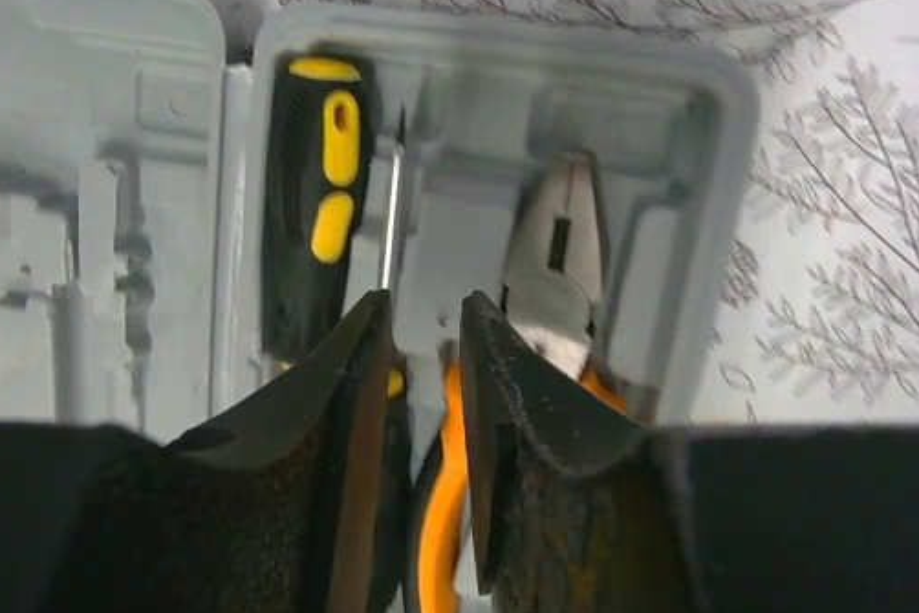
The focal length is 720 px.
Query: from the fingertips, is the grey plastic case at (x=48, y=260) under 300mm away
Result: yes
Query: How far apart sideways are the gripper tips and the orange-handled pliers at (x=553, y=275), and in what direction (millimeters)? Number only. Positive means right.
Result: +31
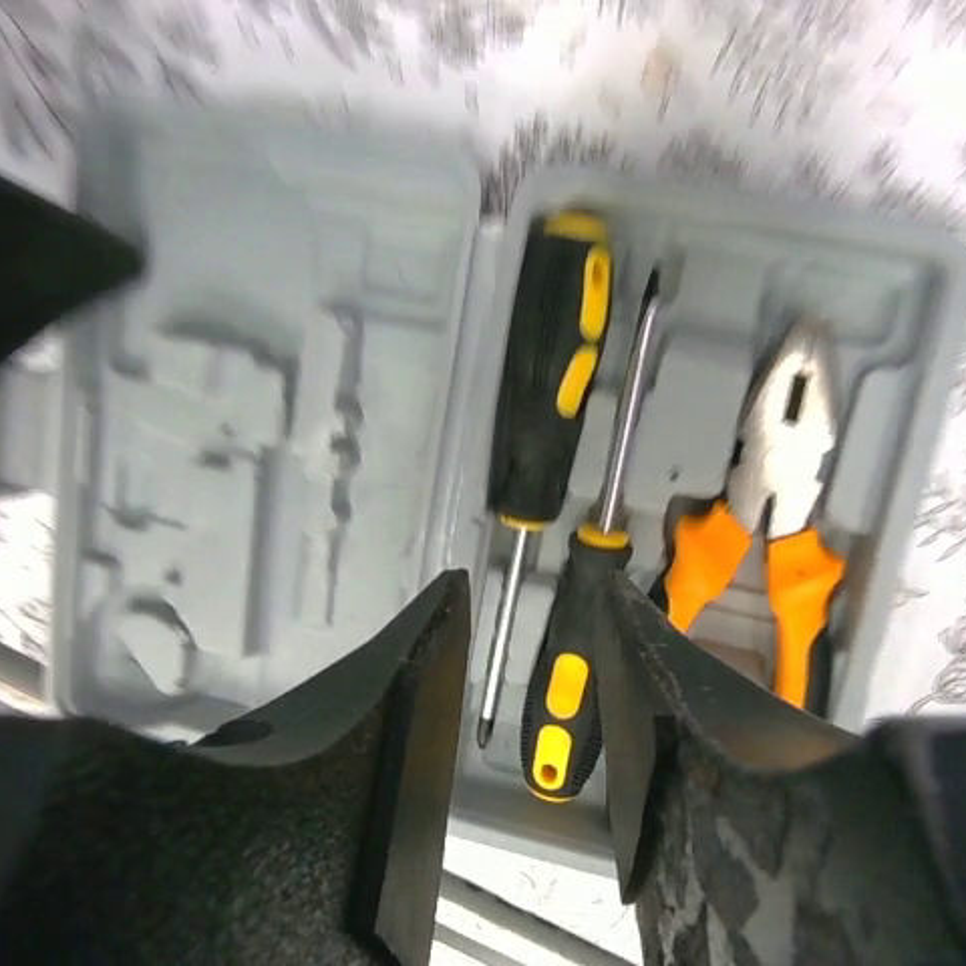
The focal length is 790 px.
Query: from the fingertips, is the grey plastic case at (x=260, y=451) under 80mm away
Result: no
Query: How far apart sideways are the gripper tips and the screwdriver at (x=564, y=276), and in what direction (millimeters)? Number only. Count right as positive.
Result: +8
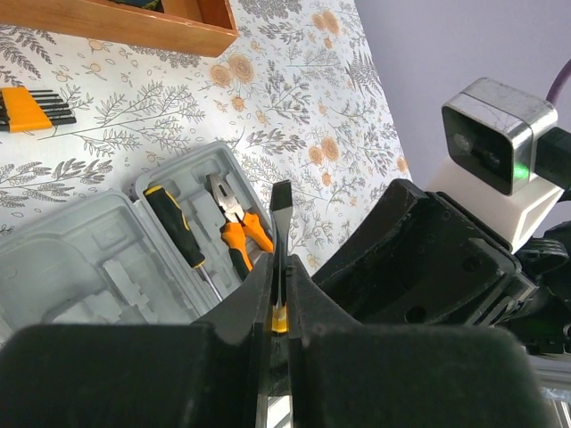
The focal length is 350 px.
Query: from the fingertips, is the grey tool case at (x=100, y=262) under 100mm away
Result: no
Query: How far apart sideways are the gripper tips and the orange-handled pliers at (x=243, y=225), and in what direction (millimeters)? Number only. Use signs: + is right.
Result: -44
